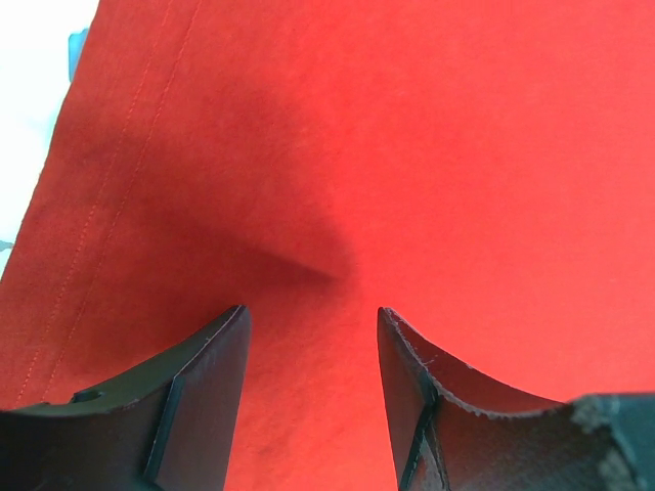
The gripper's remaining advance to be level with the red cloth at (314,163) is 0.04 metres.
